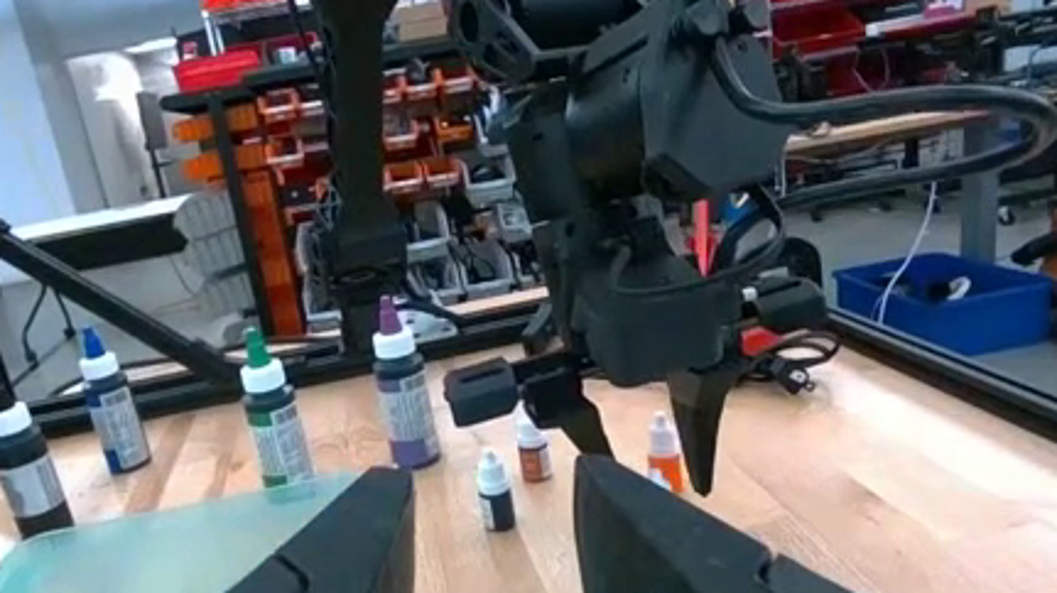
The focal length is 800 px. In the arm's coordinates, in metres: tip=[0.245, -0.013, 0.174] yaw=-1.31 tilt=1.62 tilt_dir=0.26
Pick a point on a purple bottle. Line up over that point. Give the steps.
Purple bottle: pixel (400, 366)
Spot straight below the gripper: below the image
Offset right in the image ≈ -0.046 m
Offset up in the image ≈ 0.407 m
Image right, in the arm's axes = (cos(yaw), sin(yaw)) = (cos(-1.31), sin(-1.31)) = (0.258, -0.966)
Image up, in the arm's axes = (-sin(yaw), cos(yaw)) = (0.966, 0.258)
Move = offset right · image right + offset up · image up = -0.046 · (0.258, -0.966) + 0.407 · (0.966, 0.258) = (0.381, 0.149) m
Goal = tip + move = (0.245, -0.013) + (0.381, 0.149) = (0.626, 0.136) m
Distance to move = √(0.381² + 0.149²) = 0.409 m
Already lined up (within 0.02 m)? 0.409 ≥ 0.02, so no
